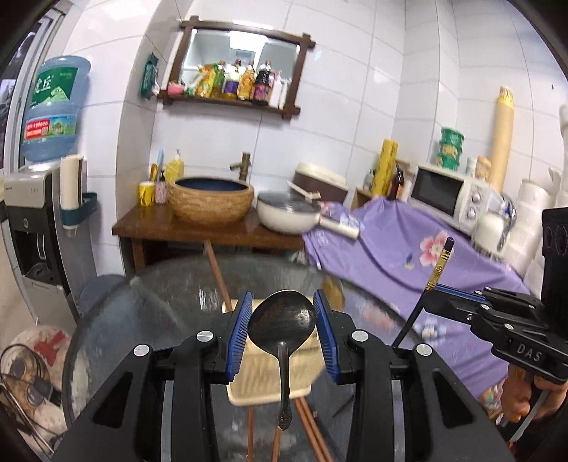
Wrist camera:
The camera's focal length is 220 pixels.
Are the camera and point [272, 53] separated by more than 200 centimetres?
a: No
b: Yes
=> a
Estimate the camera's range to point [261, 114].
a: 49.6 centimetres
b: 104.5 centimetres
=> b
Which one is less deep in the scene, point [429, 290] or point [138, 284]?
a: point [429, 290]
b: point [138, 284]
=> a
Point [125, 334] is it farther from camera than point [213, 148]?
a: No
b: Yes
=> a
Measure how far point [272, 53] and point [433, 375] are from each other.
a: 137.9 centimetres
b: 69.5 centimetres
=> a
